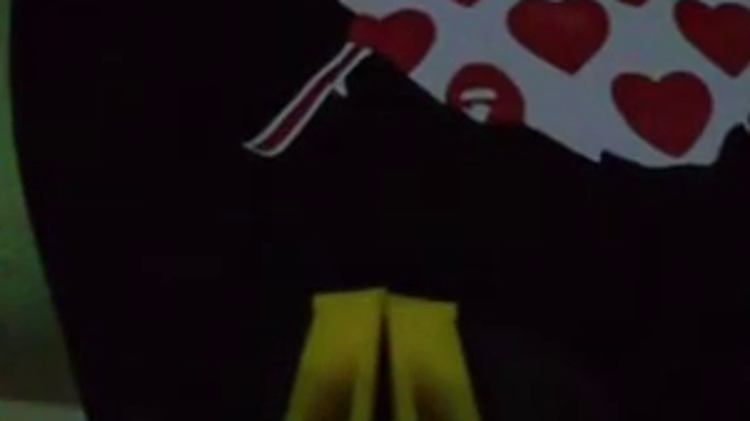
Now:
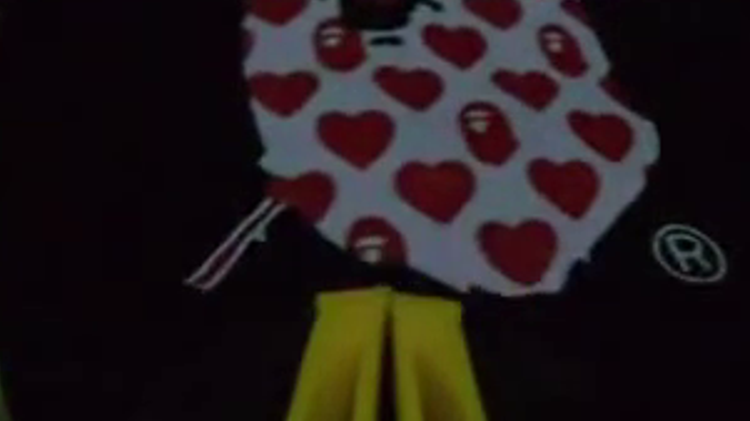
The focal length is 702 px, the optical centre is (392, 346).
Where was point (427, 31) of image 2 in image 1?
out of view
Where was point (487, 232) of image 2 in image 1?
[623, 87]
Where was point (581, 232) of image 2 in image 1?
[740, 92]
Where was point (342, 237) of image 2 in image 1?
[443, 89]
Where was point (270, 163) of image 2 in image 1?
[353, 0]
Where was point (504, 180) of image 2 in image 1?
[644, 23]
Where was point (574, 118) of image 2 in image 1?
out of view
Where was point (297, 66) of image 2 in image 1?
out of view
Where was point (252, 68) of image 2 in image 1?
out of view
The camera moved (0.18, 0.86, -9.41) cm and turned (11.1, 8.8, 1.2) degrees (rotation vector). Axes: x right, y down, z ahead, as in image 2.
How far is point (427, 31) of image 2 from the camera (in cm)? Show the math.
Same point in image 1: out of view, so can't triangulate
Estimated depth: about 63.7 cm
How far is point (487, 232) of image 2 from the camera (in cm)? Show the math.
Same point in image 1: (623, 87)
Lens distortion: too large to triangulate
Estimated depth: about 54.7 cm
